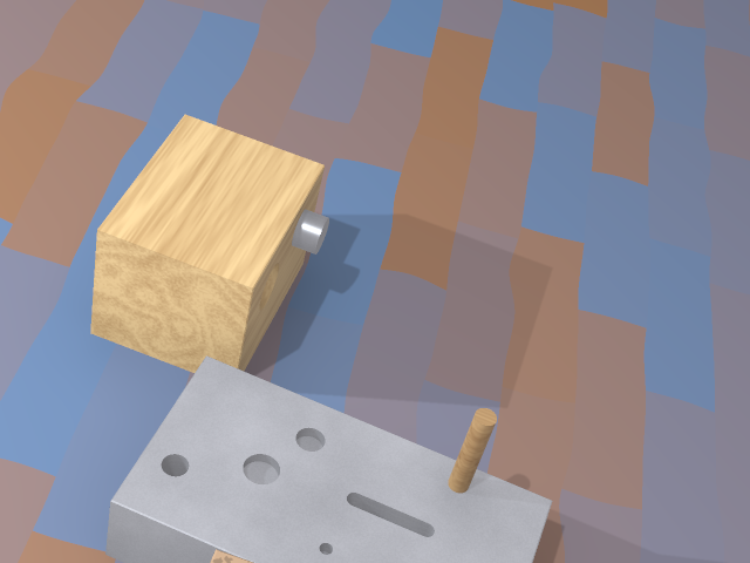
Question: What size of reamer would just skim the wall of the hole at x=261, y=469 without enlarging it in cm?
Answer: 1.4

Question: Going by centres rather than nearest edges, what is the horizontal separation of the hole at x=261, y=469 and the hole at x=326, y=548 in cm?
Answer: 4.1

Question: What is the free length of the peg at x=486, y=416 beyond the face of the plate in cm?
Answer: 4.2

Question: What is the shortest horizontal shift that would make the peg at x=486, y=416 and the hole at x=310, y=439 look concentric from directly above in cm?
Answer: 6.1

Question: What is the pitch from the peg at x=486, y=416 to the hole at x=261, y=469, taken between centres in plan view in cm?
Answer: 7.8

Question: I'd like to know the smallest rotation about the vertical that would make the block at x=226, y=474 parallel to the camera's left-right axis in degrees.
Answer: 20

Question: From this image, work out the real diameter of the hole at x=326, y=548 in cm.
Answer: 0.5

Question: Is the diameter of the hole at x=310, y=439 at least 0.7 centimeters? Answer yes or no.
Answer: Yes.

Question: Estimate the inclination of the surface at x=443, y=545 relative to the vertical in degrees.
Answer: 90

